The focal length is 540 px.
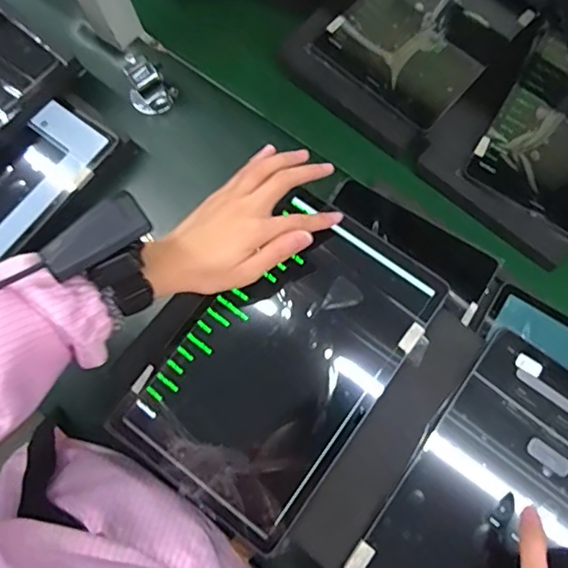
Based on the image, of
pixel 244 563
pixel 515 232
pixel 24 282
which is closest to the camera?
pixel 24 282

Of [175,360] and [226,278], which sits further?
[175,360]

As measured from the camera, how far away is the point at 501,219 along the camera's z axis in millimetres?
528

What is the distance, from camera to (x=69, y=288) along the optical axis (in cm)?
35.8

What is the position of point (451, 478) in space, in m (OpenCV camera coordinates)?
(0.127, 0.147, 0.410)

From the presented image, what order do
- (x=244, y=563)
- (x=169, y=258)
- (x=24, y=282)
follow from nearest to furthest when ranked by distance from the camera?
(x=24, y=282) → (x=169, y=258) → (x=244, y=563)

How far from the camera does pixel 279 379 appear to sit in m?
0.438

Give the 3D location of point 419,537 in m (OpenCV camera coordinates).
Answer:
(0.101, 0.187, 0.407)

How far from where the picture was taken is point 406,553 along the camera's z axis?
406mm

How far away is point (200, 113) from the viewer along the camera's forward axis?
627 mm

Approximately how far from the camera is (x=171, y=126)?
631 mm

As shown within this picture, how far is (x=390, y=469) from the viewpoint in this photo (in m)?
0.418

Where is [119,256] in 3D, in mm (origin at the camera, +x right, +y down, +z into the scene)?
(-103, -18, 352)

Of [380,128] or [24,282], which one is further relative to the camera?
[380,128]

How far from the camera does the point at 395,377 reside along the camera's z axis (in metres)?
0.428

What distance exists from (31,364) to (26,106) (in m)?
0.327

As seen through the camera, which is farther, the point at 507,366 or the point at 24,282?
the point at 507,366

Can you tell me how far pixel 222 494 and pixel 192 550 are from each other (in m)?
0.042

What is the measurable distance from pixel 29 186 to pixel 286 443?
0.370m

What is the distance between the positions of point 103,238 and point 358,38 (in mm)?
379

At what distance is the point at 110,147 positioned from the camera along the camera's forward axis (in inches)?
22.19

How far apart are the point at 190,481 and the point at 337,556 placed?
0.402 feet

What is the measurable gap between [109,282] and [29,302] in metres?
0.047
